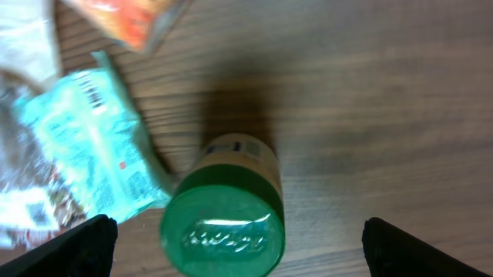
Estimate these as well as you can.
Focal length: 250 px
If this photo were rotated 90 degrees counterclockwise, would the teal packet @ (81,118) end up nearer the bottom or top? bottom
Would a left-to-right scan of this photo reach the green-lidded jar before the teal packet @ (81,118)? no
Trimming the image from the top edge downward, which of the teal packet @ (81,118) or the green-lidded jar stays visible longer? the green-lidded jar
